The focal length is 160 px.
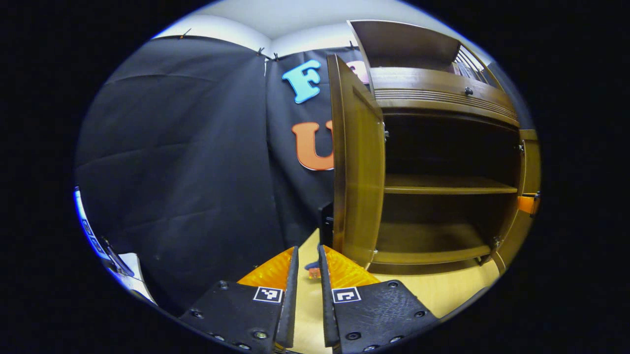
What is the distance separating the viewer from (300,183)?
2.817ft

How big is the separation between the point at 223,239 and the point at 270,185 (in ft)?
1.319

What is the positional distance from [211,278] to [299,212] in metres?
0.675

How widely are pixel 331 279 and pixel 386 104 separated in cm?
37.8

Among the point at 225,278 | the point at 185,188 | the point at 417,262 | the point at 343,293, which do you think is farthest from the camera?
the point at 225,278

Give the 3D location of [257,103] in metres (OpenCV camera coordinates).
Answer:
(-0.297, -0.449, 0.703)

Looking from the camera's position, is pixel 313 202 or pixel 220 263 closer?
pixel 220 263

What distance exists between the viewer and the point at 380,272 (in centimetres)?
41.2

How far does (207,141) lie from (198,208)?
311 mm

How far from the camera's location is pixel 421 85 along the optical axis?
252 mm

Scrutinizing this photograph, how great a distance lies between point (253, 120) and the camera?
2.287ft

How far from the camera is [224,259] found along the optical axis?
56.2 centimetres

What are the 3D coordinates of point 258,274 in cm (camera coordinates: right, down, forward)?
(-3.9, 7.6, 8.6)

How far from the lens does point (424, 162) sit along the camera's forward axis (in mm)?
543

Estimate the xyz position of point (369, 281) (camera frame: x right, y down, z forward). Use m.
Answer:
(0.036, 0.076, 0.076)

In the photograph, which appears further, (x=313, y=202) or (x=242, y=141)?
(x=313, y=202)

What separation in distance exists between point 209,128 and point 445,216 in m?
1.161

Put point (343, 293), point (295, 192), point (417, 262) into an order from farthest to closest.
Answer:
1. point (295, 192)
2. point (417, 262)
3. point (343, 293)

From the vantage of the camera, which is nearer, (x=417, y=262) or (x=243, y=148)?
(x=417, y=262)

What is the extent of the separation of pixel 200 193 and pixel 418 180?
780 millimetres

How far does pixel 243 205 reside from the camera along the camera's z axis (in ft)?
2.223

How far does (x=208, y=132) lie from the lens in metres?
0.517

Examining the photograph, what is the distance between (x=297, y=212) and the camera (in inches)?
36.75
